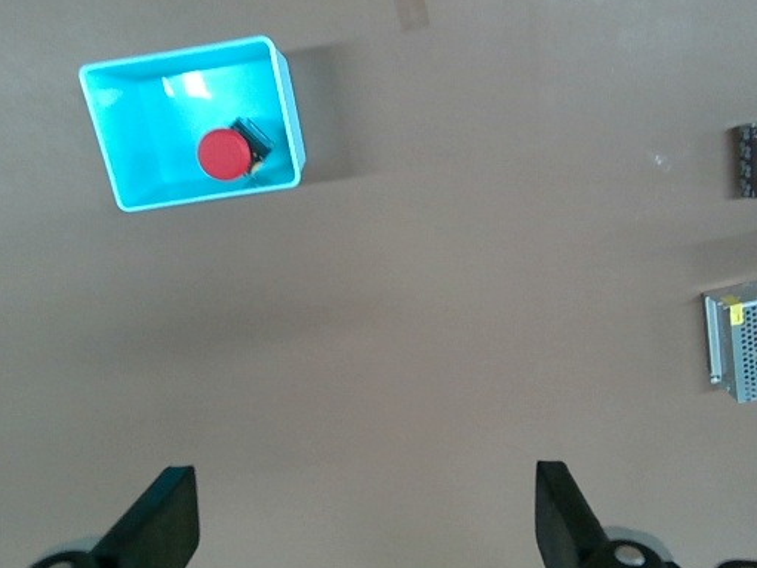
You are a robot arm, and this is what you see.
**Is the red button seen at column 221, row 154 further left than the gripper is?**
yes

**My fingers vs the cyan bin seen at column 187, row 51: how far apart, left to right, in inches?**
5.7in to the left

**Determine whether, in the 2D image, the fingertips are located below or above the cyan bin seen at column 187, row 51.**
below

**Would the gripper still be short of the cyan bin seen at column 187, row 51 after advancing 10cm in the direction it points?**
yes

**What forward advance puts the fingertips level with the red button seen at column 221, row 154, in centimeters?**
roughly 26.4cm

